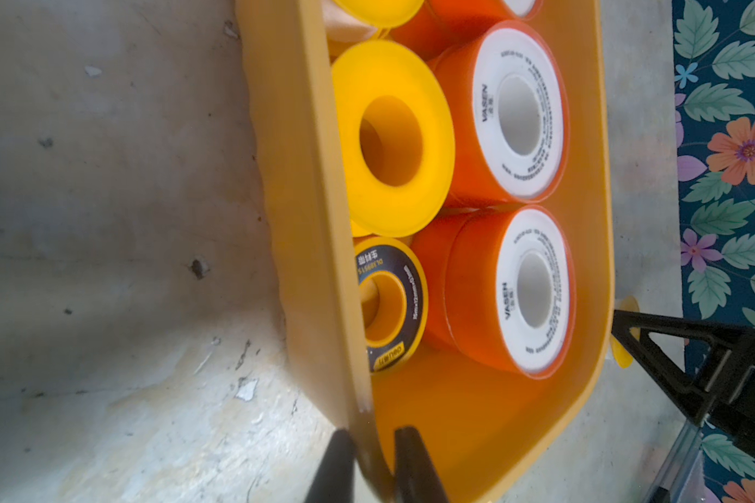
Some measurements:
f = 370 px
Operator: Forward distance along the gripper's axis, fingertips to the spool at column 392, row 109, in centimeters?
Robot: 5.9 centimeters
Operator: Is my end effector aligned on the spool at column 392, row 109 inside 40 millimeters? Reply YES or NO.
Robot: NO
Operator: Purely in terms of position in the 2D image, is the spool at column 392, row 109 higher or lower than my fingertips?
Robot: higher
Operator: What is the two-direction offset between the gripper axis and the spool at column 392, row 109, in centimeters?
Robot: 0.3 centimeters to the right / 7.0 centimeters up
